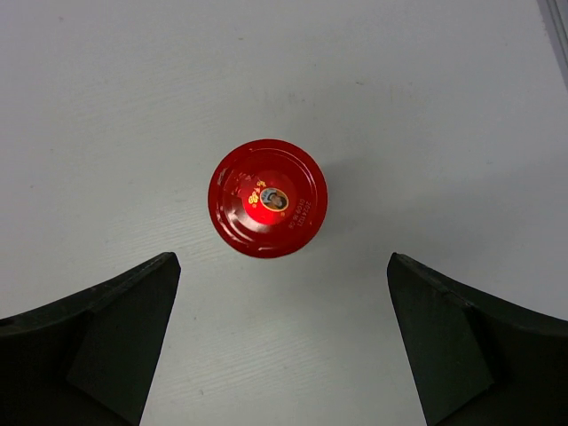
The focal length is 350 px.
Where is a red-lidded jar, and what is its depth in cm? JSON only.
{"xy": [267, 186], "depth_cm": 18.8}
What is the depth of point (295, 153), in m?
0.189
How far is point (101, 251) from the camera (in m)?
0.327
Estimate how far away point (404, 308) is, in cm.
12.8
